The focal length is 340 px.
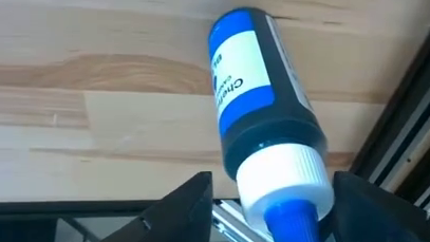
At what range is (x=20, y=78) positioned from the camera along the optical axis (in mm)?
173

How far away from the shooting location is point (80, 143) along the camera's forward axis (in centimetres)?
20.7

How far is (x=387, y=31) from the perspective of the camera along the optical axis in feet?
0.561

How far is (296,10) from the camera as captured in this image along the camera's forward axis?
0.524ft

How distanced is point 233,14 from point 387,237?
112 mm

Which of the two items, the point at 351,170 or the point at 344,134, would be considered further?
the point at 351,170

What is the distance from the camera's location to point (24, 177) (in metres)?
0.222

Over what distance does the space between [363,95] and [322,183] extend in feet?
0.420

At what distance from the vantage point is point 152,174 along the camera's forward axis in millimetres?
231

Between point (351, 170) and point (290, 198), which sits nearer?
point (290, 198)

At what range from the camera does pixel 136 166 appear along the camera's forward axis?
0.225 metres

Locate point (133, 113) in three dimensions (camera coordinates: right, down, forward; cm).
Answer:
(-4.4, -0.4, 19.4)

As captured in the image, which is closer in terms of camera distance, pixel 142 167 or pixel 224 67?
pixel 224 67

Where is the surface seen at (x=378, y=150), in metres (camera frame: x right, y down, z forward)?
(0.107, 0.019, 0.216)

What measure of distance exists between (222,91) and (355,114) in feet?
0.396

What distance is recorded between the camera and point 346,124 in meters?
0.216

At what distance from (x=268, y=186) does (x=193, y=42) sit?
96 millimetres

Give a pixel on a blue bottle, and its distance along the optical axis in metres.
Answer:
[255, 102], 0.110 metres
